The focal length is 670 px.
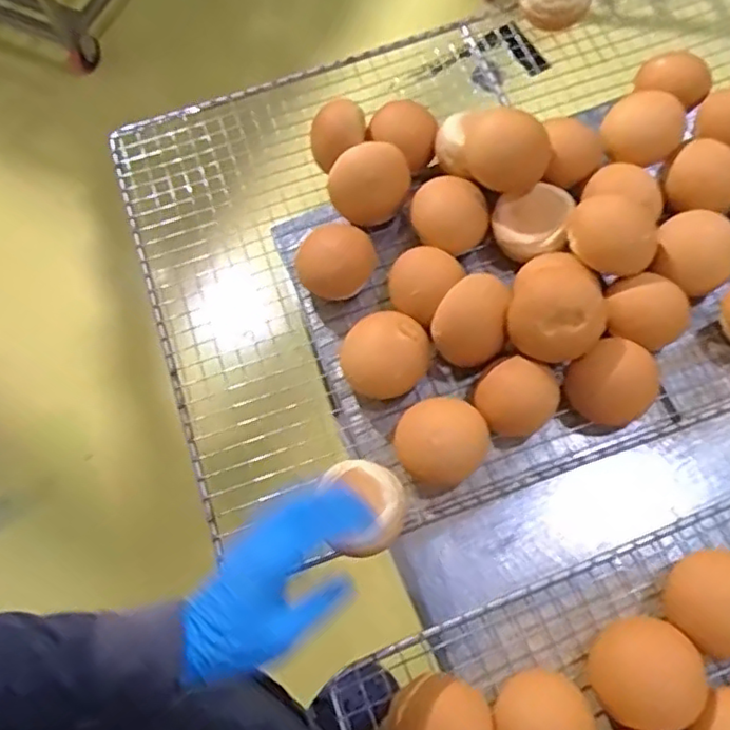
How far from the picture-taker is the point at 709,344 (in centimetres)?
64.0

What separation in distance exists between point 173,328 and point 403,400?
24.5 centimetres

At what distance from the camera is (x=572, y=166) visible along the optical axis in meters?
0.675

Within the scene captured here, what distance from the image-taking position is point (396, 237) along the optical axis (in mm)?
710

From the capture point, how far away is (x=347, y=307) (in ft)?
2.232

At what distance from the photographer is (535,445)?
0.614 meters

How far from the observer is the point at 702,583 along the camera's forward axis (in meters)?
0.535

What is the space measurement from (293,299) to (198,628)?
1.148 feet

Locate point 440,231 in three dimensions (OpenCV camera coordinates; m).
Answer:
(0.076, -0.134, 0.674)

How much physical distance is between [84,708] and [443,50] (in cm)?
75.4

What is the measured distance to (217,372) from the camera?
2.179ft

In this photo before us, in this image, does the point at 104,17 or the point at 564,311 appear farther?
the point at 104,17

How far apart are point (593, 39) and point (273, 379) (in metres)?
0.536

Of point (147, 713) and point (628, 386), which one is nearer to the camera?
point (147, 713)

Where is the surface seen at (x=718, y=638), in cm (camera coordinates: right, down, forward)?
(27.8, 21.5, 52.6)

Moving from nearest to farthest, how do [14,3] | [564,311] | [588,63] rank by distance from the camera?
1. [564,311]
2. [588,63]
3. [14,3]

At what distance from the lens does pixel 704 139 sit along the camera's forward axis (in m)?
0.658

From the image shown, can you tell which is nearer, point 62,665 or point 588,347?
point 62,665

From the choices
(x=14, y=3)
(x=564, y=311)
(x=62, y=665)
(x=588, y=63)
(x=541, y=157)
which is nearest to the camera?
(x=62, y=665)

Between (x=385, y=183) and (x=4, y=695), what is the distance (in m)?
0.535

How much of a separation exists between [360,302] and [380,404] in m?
0.108

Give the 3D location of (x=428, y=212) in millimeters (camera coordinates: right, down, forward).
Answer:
(63, -151, 666)

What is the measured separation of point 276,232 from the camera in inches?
28.31
